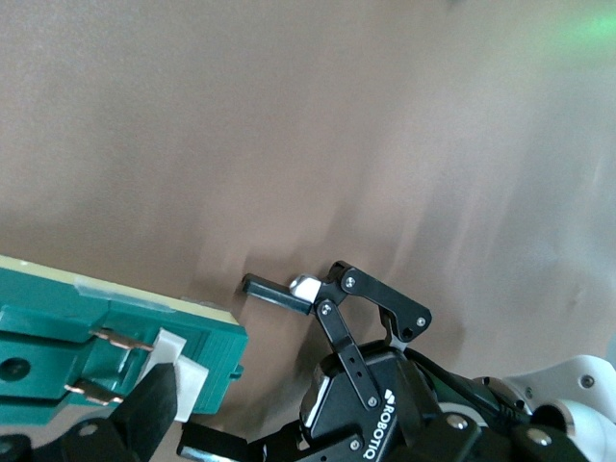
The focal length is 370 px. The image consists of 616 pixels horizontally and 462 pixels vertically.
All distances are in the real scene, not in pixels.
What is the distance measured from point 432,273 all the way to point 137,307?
216 millimetres

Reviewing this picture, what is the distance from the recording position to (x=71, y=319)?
12.9cm

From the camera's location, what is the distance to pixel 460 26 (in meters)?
0.251

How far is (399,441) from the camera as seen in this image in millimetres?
208

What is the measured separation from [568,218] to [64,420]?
449 mm

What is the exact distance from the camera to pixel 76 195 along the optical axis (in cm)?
16.1

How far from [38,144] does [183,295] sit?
3.66 inches

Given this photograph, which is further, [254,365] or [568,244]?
[568,244]

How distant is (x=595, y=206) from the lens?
40.6 cm

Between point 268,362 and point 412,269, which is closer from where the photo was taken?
point 268,362

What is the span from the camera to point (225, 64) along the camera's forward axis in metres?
0.180

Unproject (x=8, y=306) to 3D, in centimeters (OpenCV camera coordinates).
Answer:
(-9.7, 2.4, 11.8)

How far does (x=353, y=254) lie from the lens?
9.72 inches

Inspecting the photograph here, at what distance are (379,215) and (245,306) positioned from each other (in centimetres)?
10.6

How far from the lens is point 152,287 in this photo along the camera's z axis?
7.30 inches

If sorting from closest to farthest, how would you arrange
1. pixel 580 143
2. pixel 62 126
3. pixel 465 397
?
pixel 62 126
pixel 465 397
pixel 580 143

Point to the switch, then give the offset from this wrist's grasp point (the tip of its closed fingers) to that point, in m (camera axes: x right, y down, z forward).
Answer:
(97,337), offset (-0.071, -0.020, -0.022)

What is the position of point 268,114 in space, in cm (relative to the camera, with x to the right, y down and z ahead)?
(-2.2, -6.3, 19.7)
